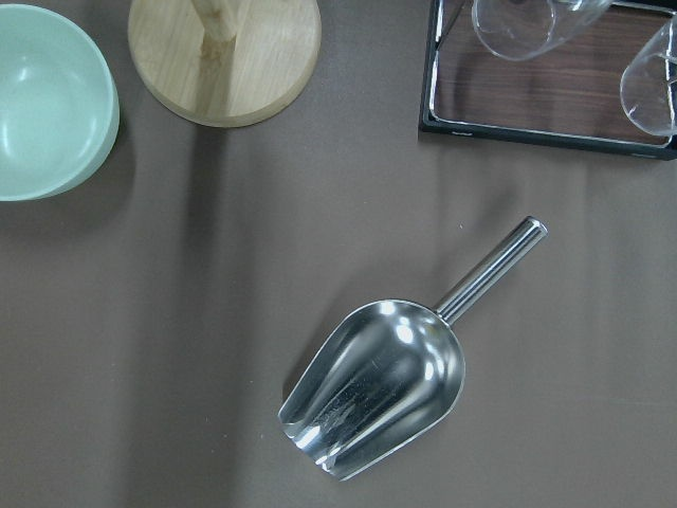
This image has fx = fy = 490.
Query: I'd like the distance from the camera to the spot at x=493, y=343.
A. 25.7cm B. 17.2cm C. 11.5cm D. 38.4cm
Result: D
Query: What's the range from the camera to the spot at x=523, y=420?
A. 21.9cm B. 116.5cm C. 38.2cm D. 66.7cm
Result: C
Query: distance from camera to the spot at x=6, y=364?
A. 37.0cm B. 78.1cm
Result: A
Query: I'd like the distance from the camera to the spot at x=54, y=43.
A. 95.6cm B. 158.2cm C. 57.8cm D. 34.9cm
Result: D
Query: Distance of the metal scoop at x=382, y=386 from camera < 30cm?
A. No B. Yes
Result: A
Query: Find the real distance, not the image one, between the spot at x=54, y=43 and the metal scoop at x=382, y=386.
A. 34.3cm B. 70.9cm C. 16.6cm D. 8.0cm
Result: A
